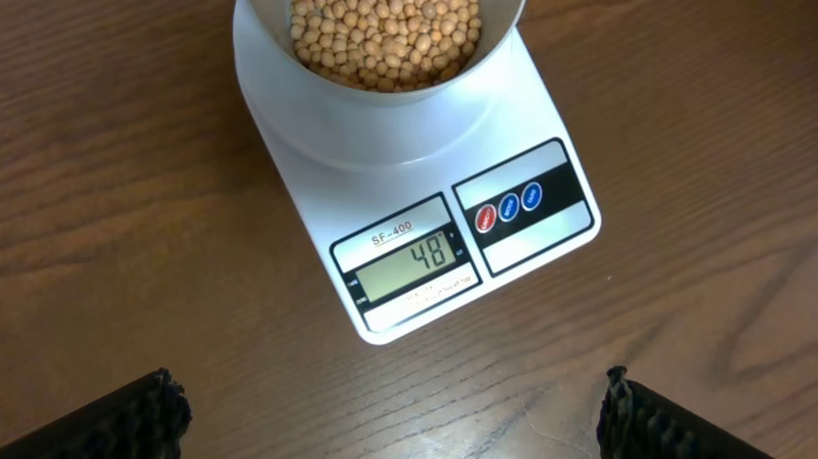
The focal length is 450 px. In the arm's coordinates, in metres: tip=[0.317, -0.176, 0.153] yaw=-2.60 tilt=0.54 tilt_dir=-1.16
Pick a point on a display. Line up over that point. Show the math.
Display: at (422, 258)
Going straight down, the gripper lands at: (373, 331)
Error right in the picture ≈ 0.026 m
Error up in the picture ≈ 0.039 m
Picture right, in the arm's axes = (cos(yaw), sin(yaw)) = (cos(-2.60), sin(-2.60)) = (-0.857, -0.516)
Picture up, in the arm's axes = (-sin(yaw), cos(yaw)) = (0.516, -0.857)
Move = error right × picture right + error up × picture up = 0.026 × (-0.857, -0.516) + 0.039 × (0.516, -0.857) = (-0.002, -0.047) m
Goal = tip + move = (0.317, -0.176) + (-0.002, -0.047) = (0.315, -0.223) m
Distance to move = √((-0.002)² + (-0.047)²) = 0.047 m
Lined up already (within 0.02 m)? 0.047 ≥ 0.02, so no
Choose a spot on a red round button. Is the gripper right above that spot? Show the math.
Red round button: at (485, 217)
Going straight down, the gripper lands at: (373, 331)
Error right in the picture ≈ 0.060 m
Error up in the picture ≈ 0.062 m
Picture right, in the arm's axes = (cos(yaw), sin(yaw)) = (cos(-2.60), sin(-2.60)) = (-0.857, -0.516)
Picture up, in the arm's axes = (-sin(yaw), cos(yaw)) = (0.516, -0.857)
Move = error right × picture right + error up × picture up = 0.060 × (-0.857, -0.516) + 0.062 × (0.516, -0.857) = (-0.019, -0.084) m
Goal = tip + move = (0.317, -0.176) + (-0.019, -0.084) = (0.298, -0.260) m
Distance to move = √((-0.019)² + (-0.084)²) = 0.086 m
Lined up (within 0.02 m)? 0.086 ≥ 0.02, so no
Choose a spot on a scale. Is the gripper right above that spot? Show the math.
Scale: at (437, 184)
Going straight down, the gripper lands at: (373, 331)
Error right in the picture ≈ 0.033 m
Error up in the picture ≈ 0.078 m
Picture right, in the arm's axes = (cos(yaw), sin(yaw)) = (cos(-2.60), sin(-2.60)) = (-0.857, -0.516)
Picture up, in the arm's axes = (-sin(yaw), cos(yaw)) = (0.516, -0.857)
Move = error right × picture right + error up × picture up = 0.033 × (-0.857, -0.516) + 0.078 × (0.516, -0.857) = (0.012, -0.084) m
Goal = tip + move = (0.317, -0.176) + (0.012, -0.084) = (0.329, -0.260) m
Distance to move = √(0.012² + (-0.084)²) = 0.085 m
Lined up (within 0.02 m)? 0.085 ≥ 0.02, so no
